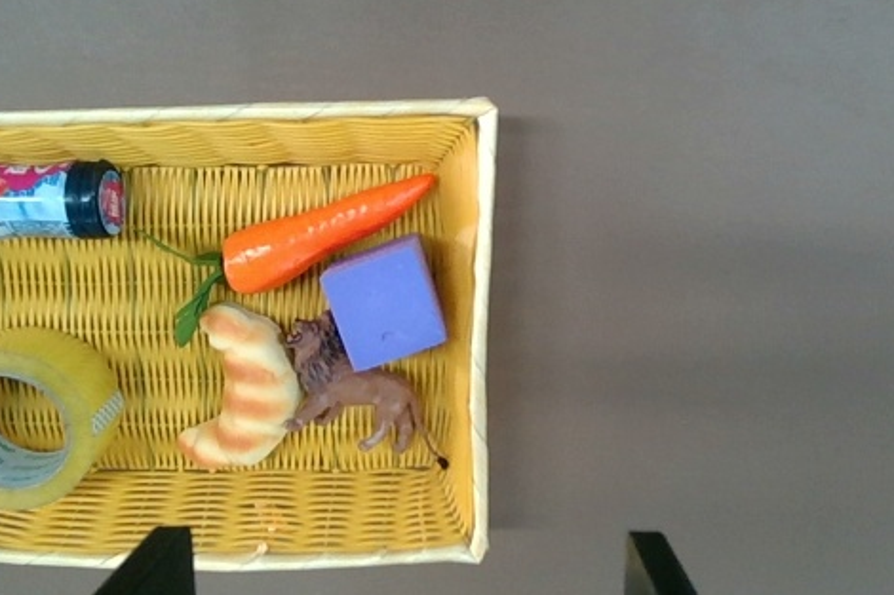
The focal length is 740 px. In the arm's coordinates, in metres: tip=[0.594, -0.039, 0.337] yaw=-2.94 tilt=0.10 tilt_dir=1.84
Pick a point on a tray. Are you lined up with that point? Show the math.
Tray: pixel (175, 118)
Spot straight below the gripper: (439, 264)
Gap right in the image ≈ -0.142 m
Gap up in the image ≈ 0.095 m
Image right, in the arm's axes = (cos(yaw), sin(yaw)) = (cos(-2.94), sin(-2.94)) = (-0.980, -0.200)
Image up, in the arm's axes = (-sin(yaw), cos(yaw)) = (0.200, -0.980)
Move = gap right × image right + gap up × image up = -0.142 × (-0.980, -0.200) + 0.095 × (0.200, -0.980) = (0.158, -0.065) m
Goal = tip + move = (0.594, -0.039) + (0.158, -0.065) = (0.752, -0.104) m
Distance to move = √(0.158² + (-0.065)²) = 0.171 m
Lined up (within 0.02 m)? 0.171 ≥ 0.02, so no
